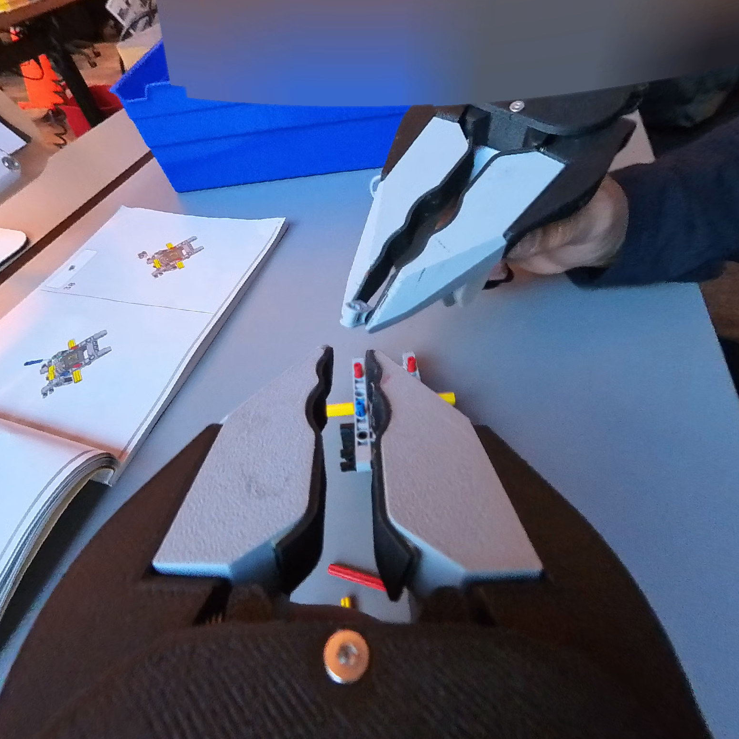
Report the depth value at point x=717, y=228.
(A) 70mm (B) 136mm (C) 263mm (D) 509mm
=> (C) 263mm
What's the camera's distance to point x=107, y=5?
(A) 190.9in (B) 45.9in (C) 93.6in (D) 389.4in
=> (C) 93.6in
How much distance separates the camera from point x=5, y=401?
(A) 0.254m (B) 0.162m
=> (A) 0.254m
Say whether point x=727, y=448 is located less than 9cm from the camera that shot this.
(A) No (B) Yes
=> (A) No
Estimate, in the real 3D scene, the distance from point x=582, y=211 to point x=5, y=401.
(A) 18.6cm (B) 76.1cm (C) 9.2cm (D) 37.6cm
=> (D) 37.6cm
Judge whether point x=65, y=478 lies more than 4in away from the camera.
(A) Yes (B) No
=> (A) Yes
